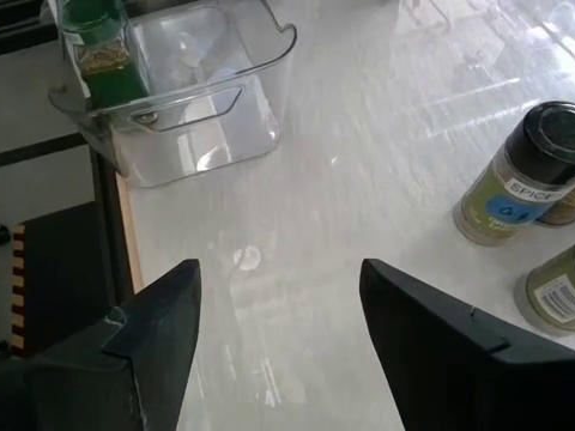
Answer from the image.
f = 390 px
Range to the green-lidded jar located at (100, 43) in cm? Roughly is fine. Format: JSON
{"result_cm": 27}

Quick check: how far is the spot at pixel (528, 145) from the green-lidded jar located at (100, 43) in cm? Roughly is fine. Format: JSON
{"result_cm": 29}

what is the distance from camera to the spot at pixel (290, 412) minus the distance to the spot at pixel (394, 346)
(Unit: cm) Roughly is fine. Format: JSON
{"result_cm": 16}

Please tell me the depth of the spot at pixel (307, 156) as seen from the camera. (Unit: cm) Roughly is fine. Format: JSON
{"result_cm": 35}

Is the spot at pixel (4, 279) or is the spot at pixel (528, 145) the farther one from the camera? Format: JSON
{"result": "spot at pixel (4, 279)"}

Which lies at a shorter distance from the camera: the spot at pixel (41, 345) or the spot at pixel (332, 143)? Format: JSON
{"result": "spot at pixel (332, 143)"}

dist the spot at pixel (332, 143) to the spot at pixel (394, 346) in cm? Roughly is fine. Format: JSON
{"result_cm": 28}

